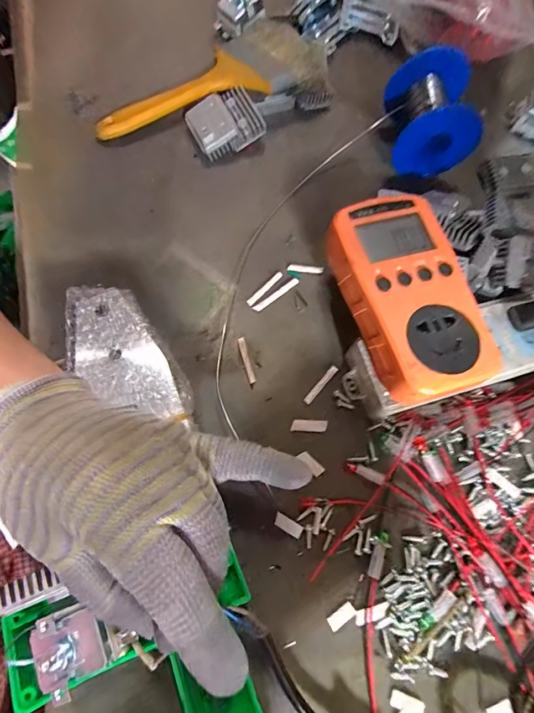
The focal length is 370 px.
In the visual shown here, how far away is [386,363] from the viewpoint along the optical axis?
0.712 ft

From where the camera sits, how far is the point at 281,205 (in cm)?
30.5

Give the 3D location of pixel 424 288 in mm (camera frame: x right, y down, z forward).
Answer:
(93, -40, 217)

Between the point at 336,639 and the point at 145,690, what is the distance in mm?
110

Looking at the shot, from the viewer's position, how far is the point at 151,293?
0.885ft

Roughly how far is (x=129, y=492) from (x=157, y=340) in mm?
125

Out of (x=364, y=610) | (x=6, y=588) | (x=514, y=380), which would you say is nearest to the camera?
(x=6, y=588)

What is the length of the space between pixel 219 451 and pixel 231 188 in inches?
8.86

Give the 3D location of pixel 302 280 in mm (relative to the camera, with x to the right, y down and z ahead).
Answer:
(27, -59, 287)

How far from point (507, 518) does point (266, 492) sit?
160 millimetres

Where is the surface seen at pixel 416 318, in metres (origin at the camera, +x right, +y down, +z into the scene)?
(0.086, -0.022, 0.211)

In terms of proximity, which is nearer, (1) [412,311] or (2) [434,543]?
(1) [412,311]

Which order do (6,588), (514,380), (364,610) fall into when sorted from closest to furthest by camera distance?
(6,588), (364,610), (514,380)

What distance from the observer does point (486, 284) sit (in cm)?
26.3

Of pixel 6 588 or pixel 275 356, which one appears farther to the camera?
pixel 275 356

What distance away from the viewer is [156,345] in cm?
24.0

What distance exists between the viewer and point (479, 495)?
0.25 metres

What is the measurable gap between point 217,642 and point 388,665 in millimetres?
146

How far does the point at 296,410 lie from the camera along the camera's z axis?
0.835 ft

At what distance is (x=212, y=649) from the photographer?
0.13 metres

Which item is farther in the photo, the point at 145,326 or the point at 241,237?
the point at 241,237

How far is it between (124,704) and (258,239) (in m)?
0.30

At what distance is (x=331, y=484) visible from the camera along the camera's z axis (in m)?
0.24
